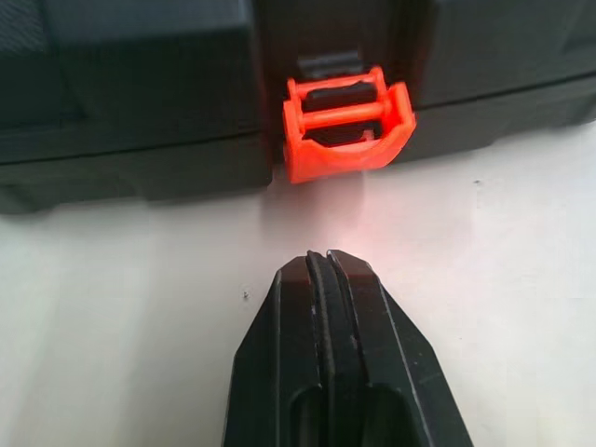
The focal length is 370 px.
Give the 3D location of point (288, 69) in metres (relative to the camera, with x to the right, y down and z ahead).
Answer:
(-0.002, -0.035, 0.081)

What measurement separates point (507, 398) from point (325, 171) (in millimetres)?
69

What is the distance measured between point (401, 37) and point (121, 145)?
0.067 metres

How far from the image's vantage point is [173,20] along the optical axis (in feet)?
0.206

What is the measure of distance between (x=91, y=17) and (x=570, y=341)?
0.127 metres

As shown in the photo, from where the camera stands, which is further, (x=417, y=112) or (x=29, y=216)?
(x=29, y=216)

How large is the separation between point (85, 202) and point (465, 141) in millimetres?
119

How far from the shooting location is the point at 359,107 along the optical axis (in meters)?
0.081

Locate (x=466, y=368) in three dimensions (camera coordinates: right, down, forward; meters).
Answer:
(0.041, 0.035, 0.089)

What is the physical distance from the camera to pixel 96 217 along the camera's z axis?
11.2 centimetres

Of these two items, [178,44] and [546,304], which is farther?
[546,304]

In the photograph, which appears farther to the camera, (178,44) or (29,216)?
(29,216)

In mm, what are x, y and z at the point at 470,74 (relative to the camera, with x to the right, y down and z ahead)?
(39, -34, 82)

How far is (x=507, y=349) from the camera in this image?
0.090m

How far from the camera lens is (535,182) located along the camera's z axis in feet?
0.378

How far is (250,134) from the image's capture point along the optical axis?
3.39 inches

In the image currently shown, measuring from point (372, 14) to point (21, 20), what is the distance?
0.064 m

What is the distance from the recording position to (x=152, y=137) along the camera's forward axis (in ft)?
0.267

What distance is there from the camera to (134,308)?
0.098m

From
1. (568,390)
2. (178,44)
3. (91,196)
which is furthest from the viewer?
(91,196)

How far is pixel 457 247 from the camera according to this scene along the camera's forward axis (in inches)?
4.13

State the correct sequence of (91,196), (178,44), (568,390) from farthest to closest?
(91,196)
(568,390)
(178,44)

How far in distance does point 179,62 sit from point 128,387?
75 mm
